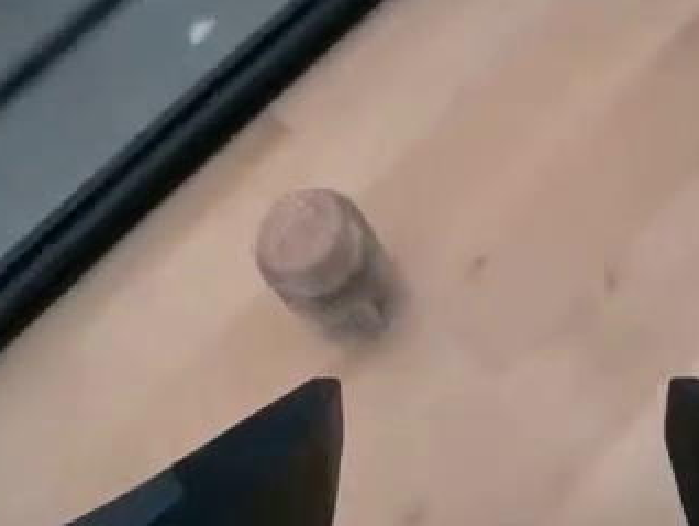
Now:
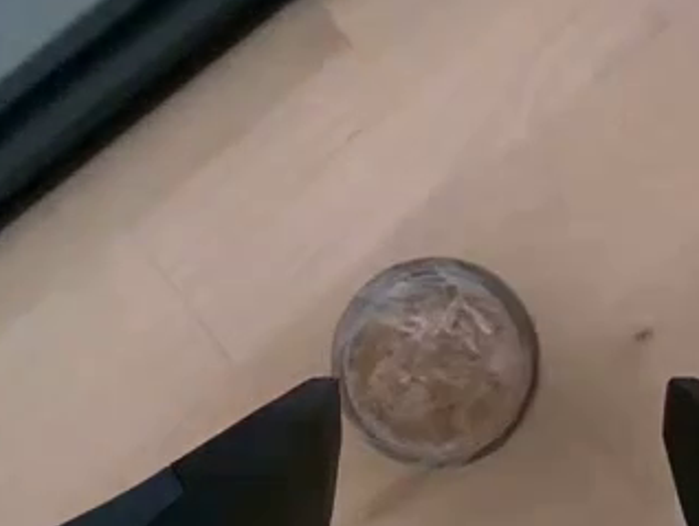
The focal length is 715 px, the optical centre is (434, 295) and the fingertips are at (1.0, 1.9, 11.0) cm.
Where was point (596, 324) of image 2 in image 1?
[448, 260]
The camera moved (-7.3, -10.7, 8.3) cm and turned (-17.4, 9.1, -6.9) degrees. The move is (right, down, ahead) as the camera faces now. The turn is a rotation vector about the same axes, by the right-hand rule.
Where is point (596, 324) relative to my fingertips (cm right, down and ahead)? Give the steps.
In image 1: (448, 260)
Lens distortion: small
Without the rotation = (448, 260) rotated by (17.4, -9.1, 6.9) degrees = (349, 25)
Parallax in y = 25 − 324 = -299 px
Pixels from centre = 25 − 295 = -270 px
Depth = (focal length × move down − pixels from centre × move ahead) ÷ parallax = (715 × (-10.7) − (-270) × 8.3) ÷ (-299) = (-7650.5 − (-2241)) ÷ (-299) = -5409.5 ÷ (-299) = 18.1 cm
Right of the camera = (x − centre x) × depth ÷ focal length = (596 − 434) × 18.1 ÷ 715 = 4.1 cm
Down from the camera = (y − centre y) × depth ÷ focal length = (324 − 295) × 18.1 ÷ 715 = 0.7 cm
From the fingertips = (right, down, depth) − fingertips = (4.1, 0.7, 18.1) − (1.0, 1.9, 11.0) = (3.1, -1.2, 7.1) cm
Would closing now pinch that exact spot? no
